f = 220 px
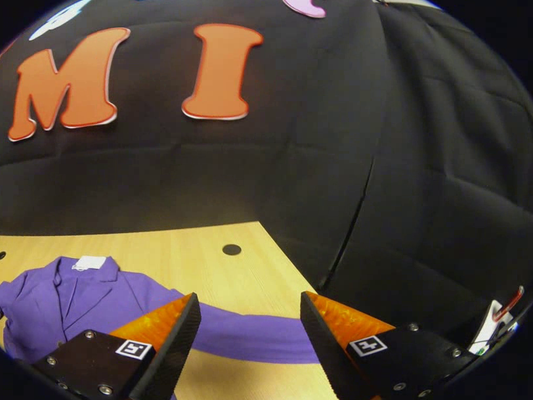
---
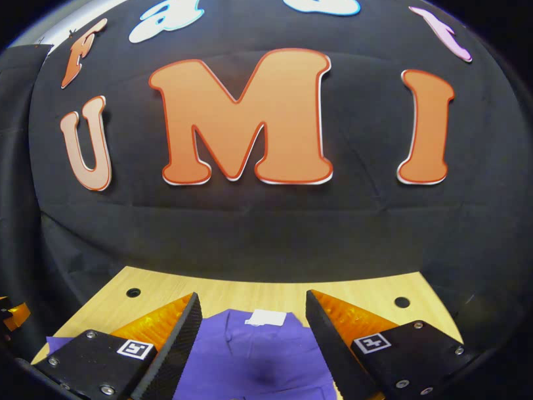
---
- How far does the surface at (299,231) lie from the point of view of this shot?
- 0.485 m.
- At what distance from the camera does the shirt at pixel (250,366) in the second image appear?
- 0.298 m.
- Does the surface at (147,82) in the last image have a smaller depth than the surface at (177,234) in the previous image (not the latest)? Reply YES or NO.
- YES.
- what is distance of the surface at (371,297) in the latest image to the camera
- 0.516 m.
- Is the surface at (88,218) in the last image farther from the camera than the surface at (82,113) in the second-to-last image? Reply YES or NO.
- YES.
